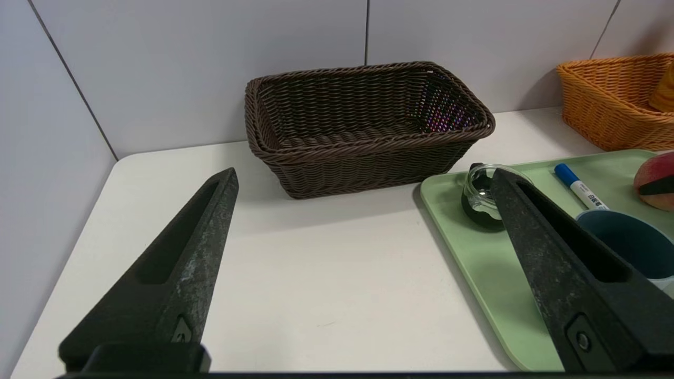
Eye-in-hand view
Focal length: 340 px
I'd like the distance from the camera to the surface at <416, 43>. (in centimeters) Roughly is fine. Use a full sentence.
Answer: Measured from the camera, the surface at <416, 43> is 51 cm away.
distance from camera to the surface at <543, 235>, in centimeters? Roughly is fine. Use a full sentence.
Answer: In this image, the depth of the surface at <543, 235> is roughly 9 cm.
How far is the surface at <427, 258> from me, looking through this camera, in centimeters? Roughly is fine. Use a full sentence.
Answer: The surface at <427, 258> appears at a camera distance of 37 cm.
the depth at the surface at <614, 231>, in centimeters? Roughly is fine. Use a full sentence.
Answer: Seen from the camera, the surface at <614, 231> lies at a depth of 28 cm.
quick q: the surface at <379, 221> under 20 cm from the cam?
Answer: no
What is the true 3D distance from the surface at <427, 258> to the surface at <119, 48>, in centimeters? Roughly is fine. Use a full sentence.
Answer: The 3D distance between the surface at <427, 258> and the surface at <119, 48> comes to 46 cm.
